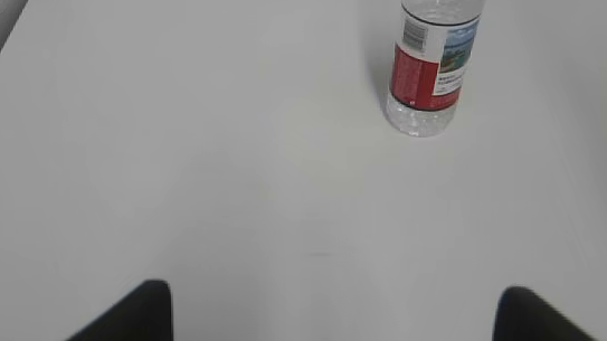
(1) What forward distance along the approach axis separates the fingertips from the bottle seen at (430, 55)?
Solution: About 13.1 inches
(2) Is the bottle seen at (430, 55) positioned to the left or right of the gripper in this frame?
Solution: Right
